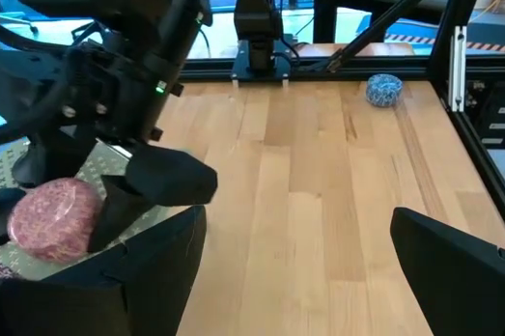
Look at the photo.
(1) The round red patterned dish at (51,221): how wide? Answer in cm. No need to be exact.
Solution: 6 cm
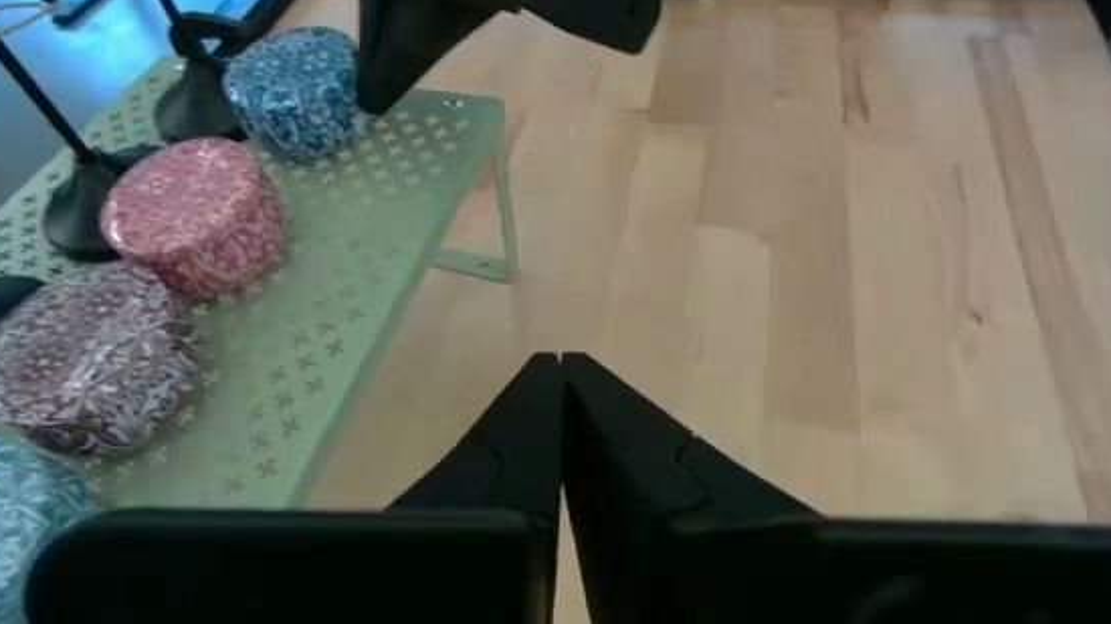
(2) The pink ball at (194,217): how wide? Answer in cm. No need to be exact.
Solution: 6 cm
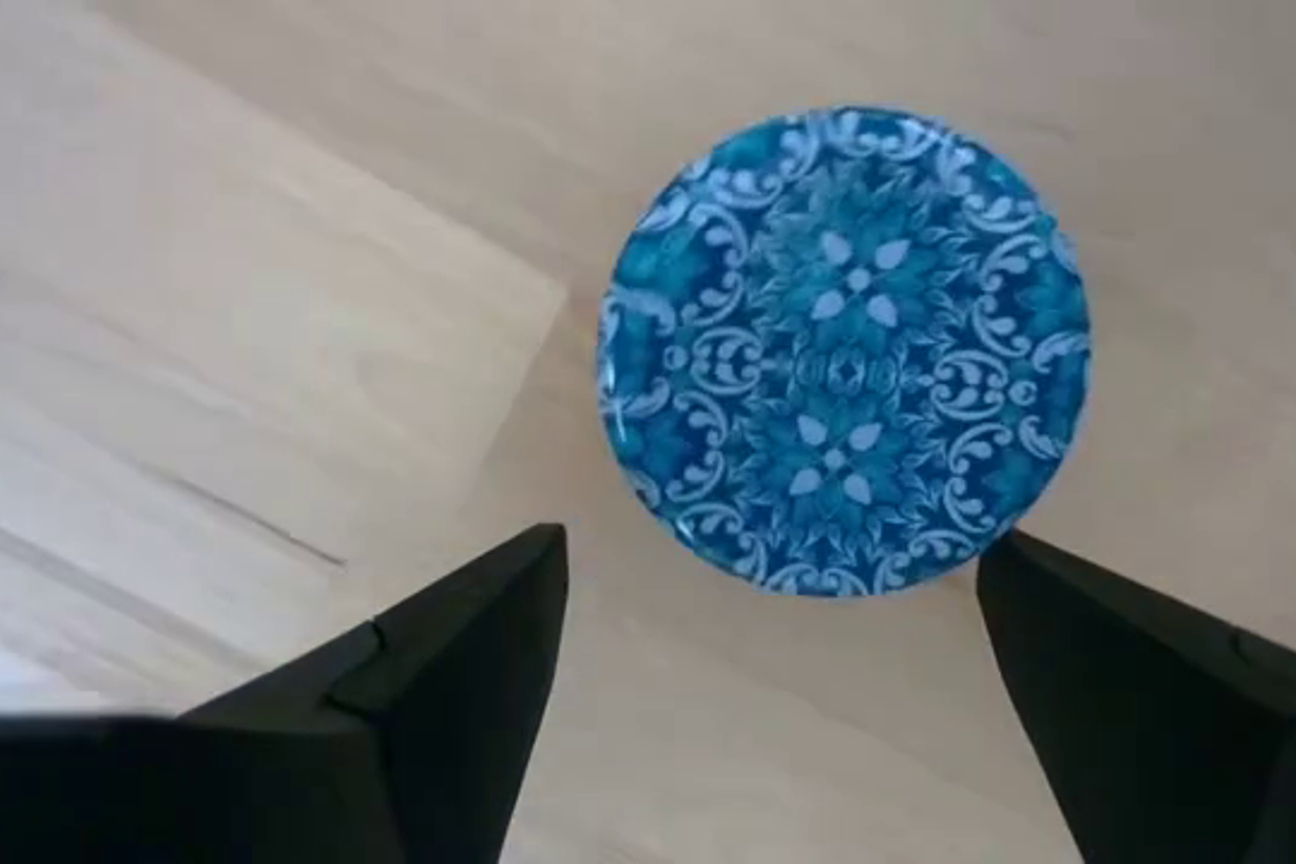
(3) The round blue patterned tin at (843,349): how wide? Answer in cm. No need to be exact.
Solution: 5 cm
